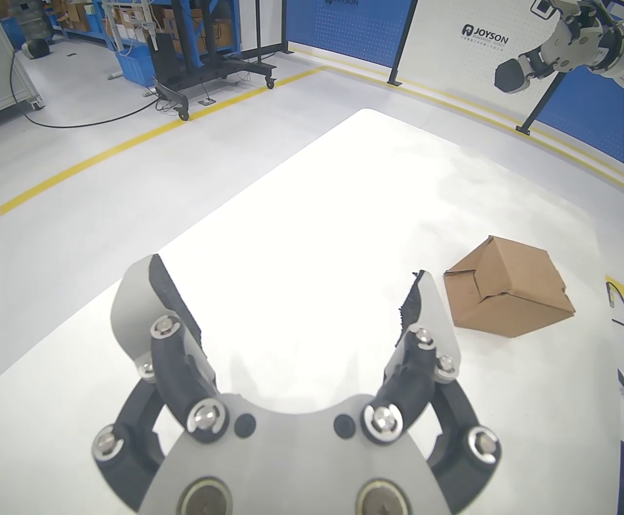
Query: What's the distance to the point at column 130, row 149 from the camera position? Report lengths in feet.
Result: 4.8
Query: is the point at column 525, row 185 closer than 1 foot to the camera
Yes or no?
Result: No
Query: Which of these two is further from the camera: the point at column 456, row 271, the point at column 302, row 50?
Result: point at column 302, row 50
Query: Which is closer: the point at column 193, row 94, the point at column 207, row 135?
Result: point at column 207, row 135
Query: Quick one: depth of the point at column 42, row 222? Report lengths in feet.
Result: 3.5
